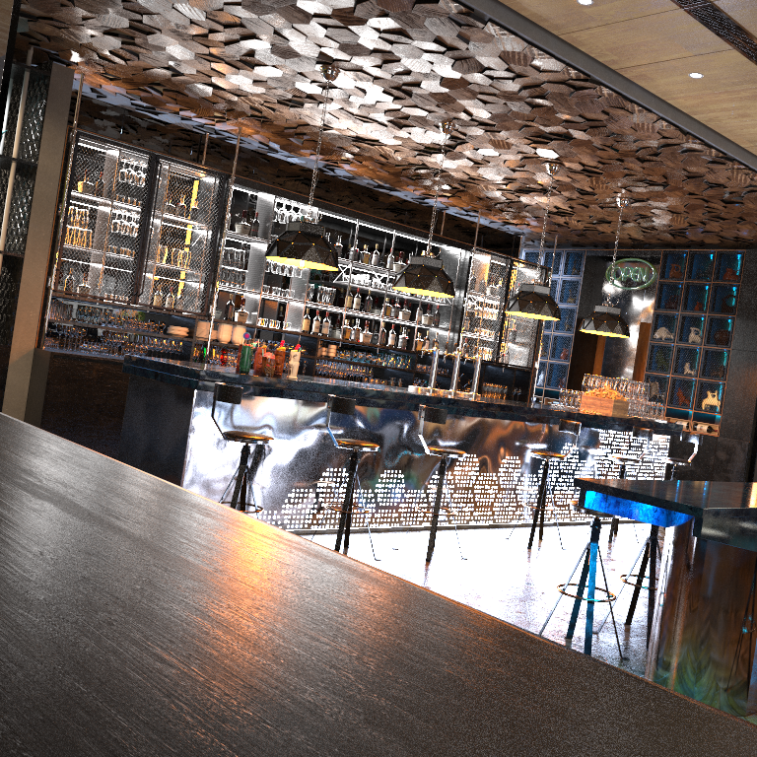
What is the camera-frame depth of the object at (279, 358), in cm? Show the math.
Edges: (281, 340), (279, 376)
Physical size across the line of sight ≈ 27.6 cm
Apparent size = √((281 - 279)² + (376 - 340)²) = 36 px
Focal length ≈ 870 px
Distance = focal length · physical size / apparent size = 870 · 27.6 / 36 = 667.0 cm
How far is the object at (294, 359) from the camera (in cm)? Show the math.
Edges: (297, 343), (292, 379)
Physical size across the line of sight ≈ 27.4 cm
Apparent size = √((297 - 292)² + (379 - 343)²) = 36 px
Distance = focal length · physical size / apparent size = 870 · 27.4 / 36 = 662.2 cm
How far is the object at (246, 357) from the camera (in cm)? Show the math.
Edges: (248, 341), (244, 374)
Physical size across the line of sight ≈ 24.1 cm
Apparent size = √((248 - 244)² + (374 - 341)²) = 33 px
Distance = focal length · physical size / apparent size = 870 · 24.1 / 33 = 635.4 cm
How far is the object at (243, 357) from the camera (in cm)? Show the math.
Edges: (245, 341), (243, 374)
Physical size across the line of sight ≈ 24.6 cm
Apparent size = √((245 - 243)² + (374 - 341)²) = 33 px
Distance = focal length · physical size / apparent size = 870 · 24.6 / 33 = 648.5 cm
